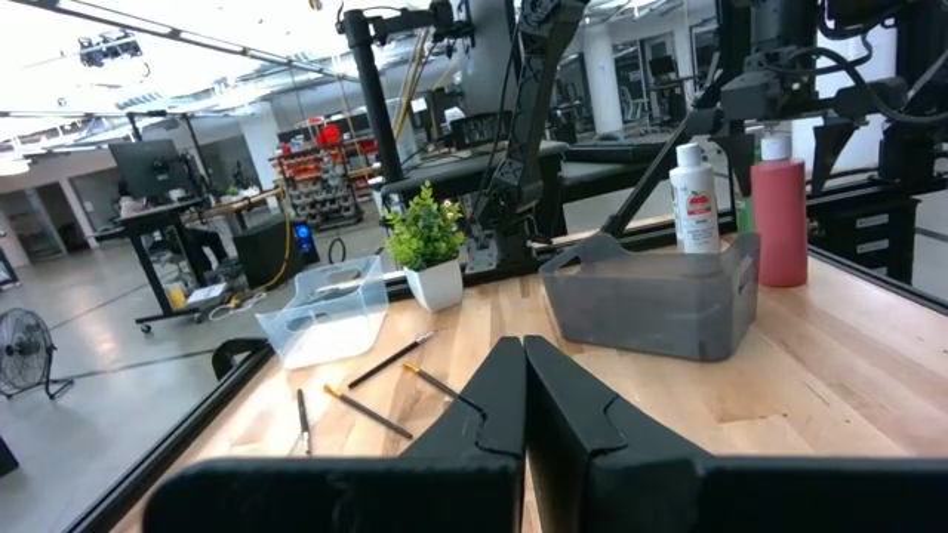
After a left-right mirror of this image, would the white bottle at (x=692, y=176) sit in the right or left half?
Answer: left
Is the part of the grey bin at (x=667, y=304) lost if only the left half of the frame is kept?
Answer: yes
